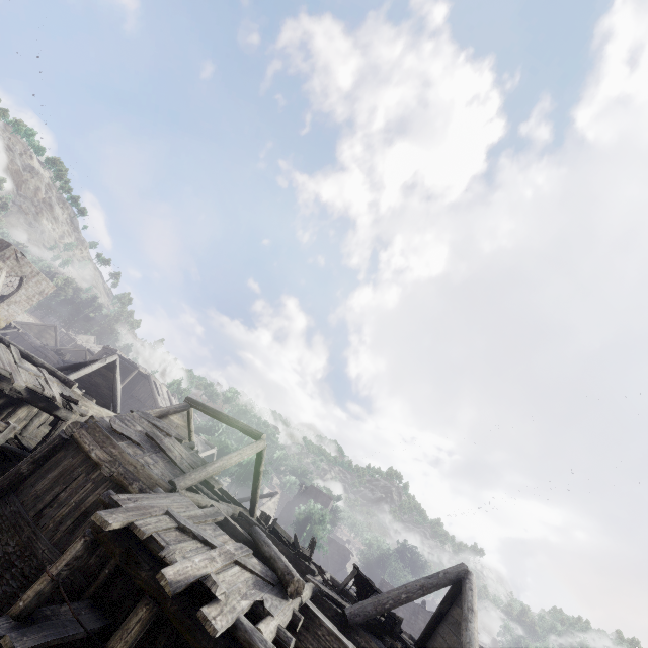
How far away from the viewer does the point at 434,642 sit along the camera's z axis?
38.8 ft

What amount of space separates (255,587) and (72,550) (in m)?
4.22

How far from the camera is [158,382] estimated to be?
43469mm

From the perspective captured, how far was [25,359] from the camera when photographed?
58.7 ft

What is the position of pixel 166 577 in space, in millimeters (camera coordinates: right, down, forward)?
(-2931, 4721, 6031)

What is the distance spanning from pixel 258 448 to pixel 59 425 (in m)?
11.0

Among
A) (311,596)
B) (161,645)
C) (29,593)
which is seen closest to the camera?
(29,593)

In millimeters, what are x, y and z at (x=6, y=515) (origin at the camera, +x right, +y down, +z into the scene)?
(-9805, 5927, 10008)

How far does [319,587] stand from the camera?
10469 millimetres

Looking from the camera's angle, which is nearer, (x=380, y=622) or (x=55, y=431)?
(x=380, y=622)

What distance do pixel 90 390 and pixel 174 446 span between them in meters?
16.0

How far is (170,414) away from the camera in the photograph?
15.6m

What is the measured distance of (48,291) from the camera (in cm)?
3372

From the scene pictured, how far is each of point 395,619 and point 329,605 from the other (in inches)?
101

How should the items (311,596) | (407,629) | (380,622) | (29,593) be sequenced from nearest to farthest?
(29,593) → (311,596) → (380,622) → (407,629)

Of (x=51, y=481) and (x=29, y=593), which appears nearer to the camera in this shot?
(x=29, y=593)

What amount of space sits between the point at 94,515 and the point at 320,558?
5011 centimetres

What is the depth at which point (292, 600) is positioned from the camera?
7871mm

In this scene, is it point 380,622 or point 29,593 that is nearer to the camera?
point 29,593

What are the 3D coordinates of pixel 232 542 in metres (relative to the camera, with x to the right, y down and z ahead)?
(-2.53, 6.02, 8.94)

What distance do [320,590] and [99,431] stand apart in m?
9.20

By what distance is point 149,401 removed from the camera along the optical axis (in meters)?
39.6

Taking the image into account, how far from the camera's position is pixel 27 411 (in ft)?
56.4
